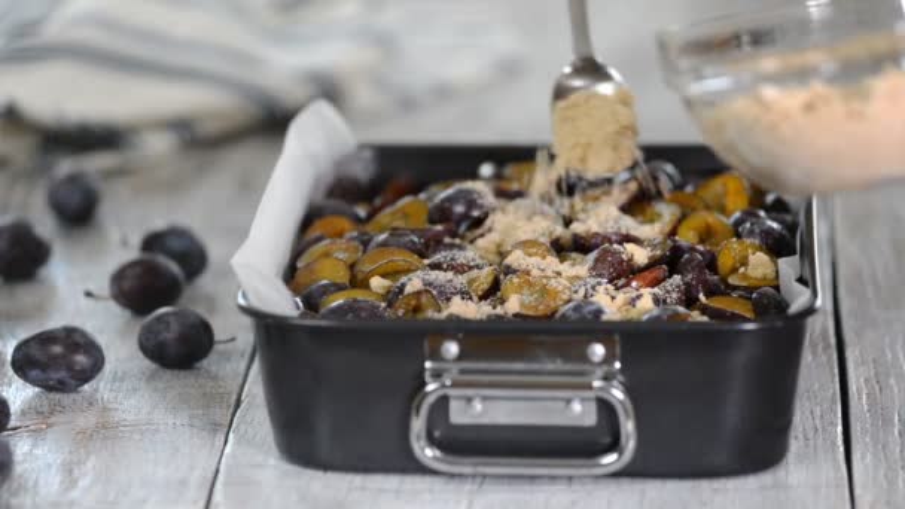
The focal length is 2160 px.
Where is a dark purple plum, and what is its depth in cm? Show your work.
Location: (58, 359)
Edges: (11, 362), (103, 356)
Size in the image = √((103 − 11)² + (362 − 356)²) = 92 px
Actual size ≈ 4.3 cm
Depth = focal length × actual size / size in the image = 2160 × 4.3 / 92 = 101.0 cm
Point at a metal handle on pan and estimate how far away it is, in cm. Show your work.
Location: (523, 399)
Edges: (416, 399), (630, 399)
Size in the image = 630 − 416 = 214 px
Actual size ≈ 8.7 cm
Depth = focal length × actual size / size in the image = 2160 × 8.7 / 214 = 87.8 cm
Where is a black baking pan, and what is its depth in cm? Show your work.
Location: (535, 378)
Edges: (262, 378), (794, 378)
Size in the image = 794 − 262 = 532 px
Actual size ≈ 21.8 cm
Depth = focal length × actual size / size in the image = 2160 × 21.8 / 532 = 88.5 cm
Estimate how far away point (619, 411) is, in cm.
87.5
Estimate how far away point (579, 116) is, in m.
1.049
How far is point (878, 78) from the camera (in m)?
0.880
